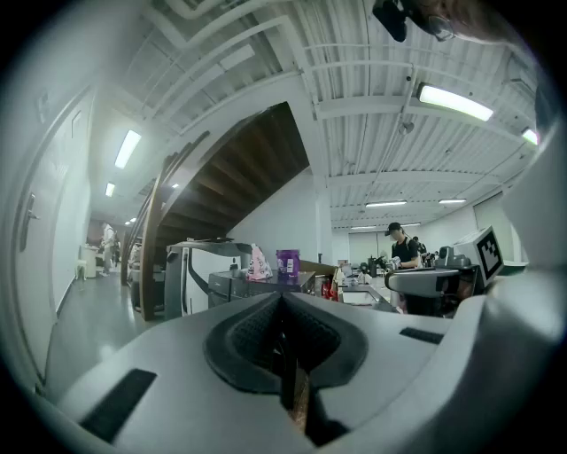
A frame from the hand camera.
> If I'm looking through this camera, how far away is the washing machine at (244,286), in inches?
Roughly 24.9 in
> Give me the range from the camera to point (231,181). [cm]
Roughly 169.4 cm
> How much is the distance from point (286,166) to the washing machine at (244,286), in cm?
Roughly 198.7 cm
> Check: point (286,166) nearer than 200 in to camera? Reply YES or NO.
YES
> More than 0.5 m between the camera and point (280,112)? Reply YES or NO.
YES
